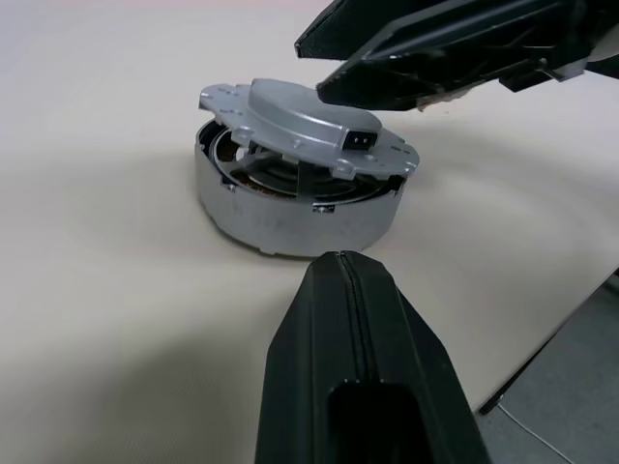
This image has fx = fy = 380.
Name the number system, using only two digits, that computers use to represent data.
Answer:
Binary
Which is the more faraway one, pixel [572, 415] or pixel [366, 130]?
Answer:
pixel [572, 415]
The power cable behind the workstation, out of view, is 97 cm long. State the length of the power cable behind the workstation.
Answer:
97 cm
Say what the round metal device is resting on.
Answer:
It is resting on a pale, smooth tabletop.
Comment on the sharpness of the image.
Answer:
Slightly soft and a bit grainy
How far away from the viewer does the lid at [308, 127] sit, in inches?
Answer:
5.0 in
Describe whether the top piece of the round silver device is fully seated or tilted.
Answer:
The top piece is tilted and not fully seated, leaving a gap that shows the inside.
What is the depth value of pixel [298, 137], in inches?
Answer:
5.0 in
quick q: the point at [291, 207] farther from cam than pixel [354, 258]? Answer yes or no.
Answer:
yes
